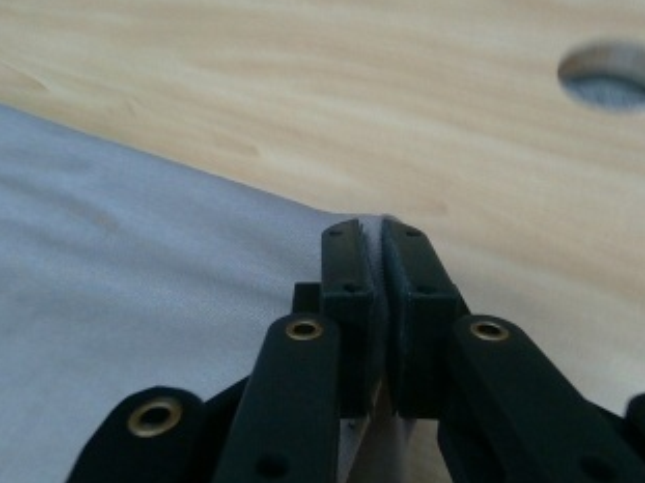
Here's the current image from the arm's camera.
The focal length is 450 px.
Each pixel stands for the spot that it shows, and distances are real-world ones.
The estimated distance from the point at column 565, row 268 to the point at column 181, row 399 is 15 centimetres.
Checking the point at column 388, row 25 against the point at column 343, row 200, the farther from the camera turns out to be the point at column 388, row 25.
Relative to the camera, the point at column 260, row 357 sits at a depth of 7 centimetres.
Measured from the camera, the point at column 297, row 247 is 18 centimetres away.
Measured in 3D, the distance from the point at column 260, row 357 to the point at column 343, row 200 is 14 centimetres.
